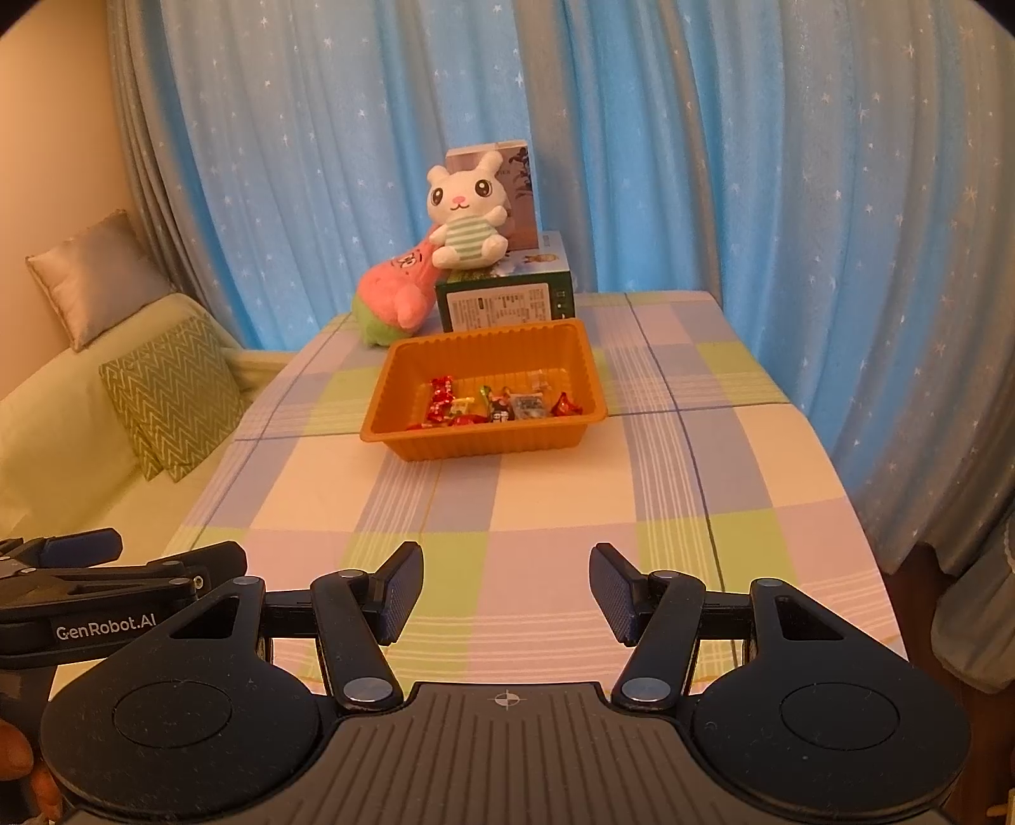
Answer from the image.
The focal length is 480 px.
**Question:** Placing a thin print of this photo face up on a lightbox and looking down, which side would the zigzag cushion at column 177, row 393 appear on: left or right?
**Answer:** left

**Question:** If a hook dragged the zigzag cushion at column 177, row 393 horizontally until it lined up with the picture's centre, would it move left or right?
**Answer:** right

